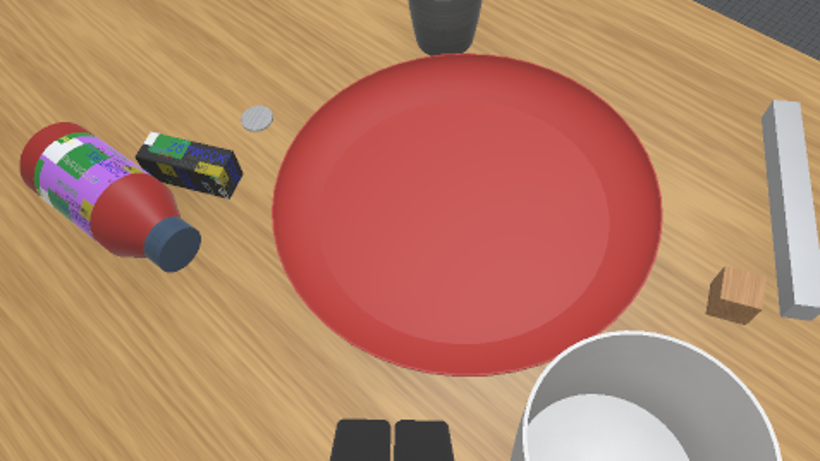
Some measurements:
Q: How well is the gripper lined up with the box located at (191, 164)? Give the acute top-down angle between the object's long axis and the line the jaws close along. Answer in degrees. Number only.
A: 18
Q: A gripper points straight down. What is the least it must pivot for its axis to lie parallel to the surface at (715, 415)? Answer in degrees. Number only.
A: 2
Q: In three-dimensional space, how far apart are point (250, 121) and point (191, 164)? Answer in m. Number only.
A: 0.064
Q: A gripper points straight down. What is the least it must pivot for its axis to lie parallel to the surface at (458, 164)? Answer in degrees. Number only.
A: 90
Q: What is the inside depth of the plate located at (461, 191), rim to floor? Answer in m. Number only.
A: 0.019
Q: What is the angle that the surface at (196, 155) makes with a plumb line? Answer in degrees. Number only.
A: 90
